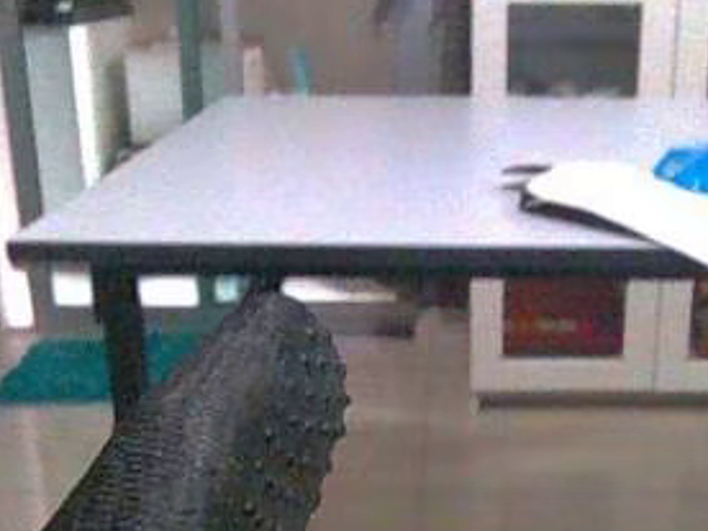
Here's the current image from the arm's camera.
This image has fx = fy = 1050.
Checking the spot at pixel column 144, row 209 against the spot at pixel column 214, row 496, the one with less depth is the spot at pixel column 214, row 496.
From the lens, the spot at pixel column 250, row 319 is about 10 cm away.
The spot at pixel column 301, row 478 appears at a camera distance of 9 cm.
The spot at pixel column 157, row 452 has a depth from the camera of 8 cm.
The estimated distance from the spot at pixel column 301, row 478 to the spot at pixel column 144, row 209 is 79 cm.
